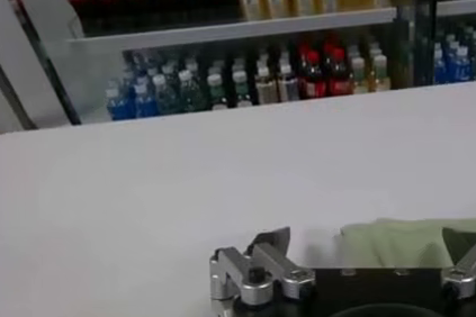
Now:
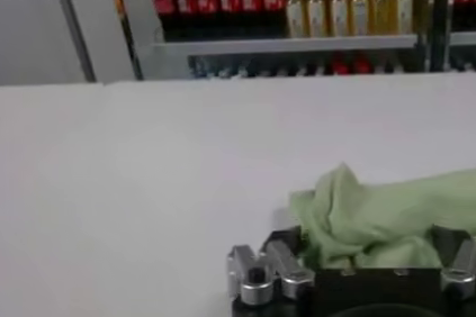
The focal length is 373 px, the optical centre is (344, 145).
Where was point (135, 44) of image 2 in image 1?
[42, 40]
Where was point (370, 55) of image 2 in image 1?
[342, 33]
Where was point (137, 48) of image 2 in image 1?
[46, 45]
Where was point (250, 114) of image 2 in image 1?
[220, 191]
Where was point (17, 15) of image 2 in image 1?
out of view
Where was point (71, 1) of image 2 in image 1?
out of view
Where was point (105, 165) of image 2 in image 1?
out of view
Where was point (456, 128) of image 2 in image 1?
out of view
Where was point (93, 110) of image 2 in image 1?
out of view
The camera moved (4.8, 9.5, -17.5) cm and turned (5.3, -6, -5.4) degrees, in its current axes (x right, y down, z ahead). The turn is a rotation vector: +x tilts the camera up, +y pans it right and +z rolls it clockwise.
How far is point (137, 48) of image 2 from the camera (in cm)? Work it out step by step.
Same point in image 1: (46, 45)
Lens distortion: small
With the camera's turn undone = (46, 45) rotated by (-5.3, 6, 5.4) degrees = (119, 64)
Parallax in x = 119 - 137 = -18 px
Pixels from centre = 119 - 344 = -225 px
Depth = (focal length × move right - pixels from centre × move ahead) / parallax = (373 × 4.8 - (-225) × (-17.5)) / (-18) = (1790.4 - 3937.5) / (-18) = -2147.1 / (-18) = 119.3 cm
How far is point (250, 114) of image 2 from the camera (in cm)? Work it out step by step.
Same point in image 1: (220, 191)
Lens distortion: small
With the camera's turn undone = (220, 191) rotated by (-5.3, 6, 5.4) degrees = (255, 215)
Parallax in y = 215 - 114 = 101 px
Pixels from centre = 215 - 145 = 70 px
Depth = (focal length × move down - pixels from centre × move ahead) / parallax = (373 × 9.5 - 70 × (-17.5)) / 101 = (3543.5 - (-1225)) / 101 = 4768.5 / 101 = 47.2 cm
